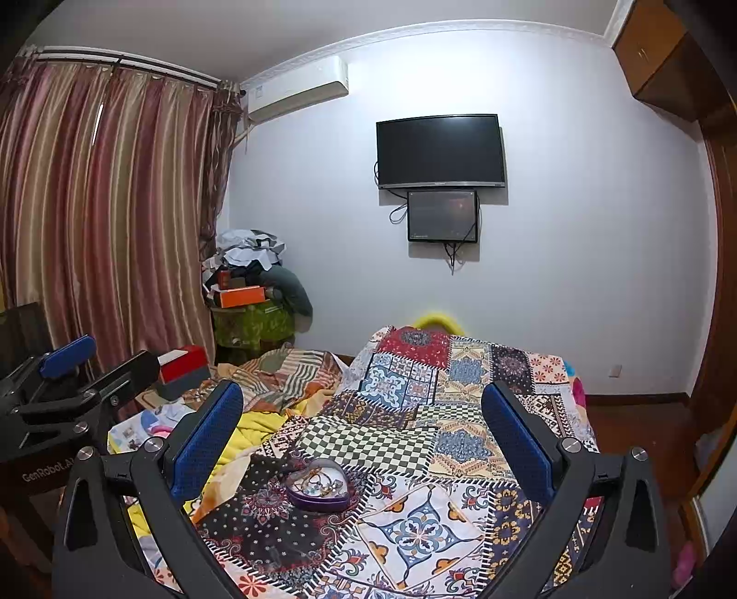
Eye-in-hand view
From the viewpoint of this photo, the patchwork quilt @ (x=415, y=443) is 49 cm away.
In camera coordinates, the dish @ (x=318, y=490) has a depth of 37 cm.
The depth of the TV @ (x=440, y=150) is 138 cm.
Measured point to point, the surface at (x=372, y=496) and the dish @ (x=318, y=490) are 9 cm apart.
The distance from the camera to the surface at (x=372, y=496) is 38 cm.
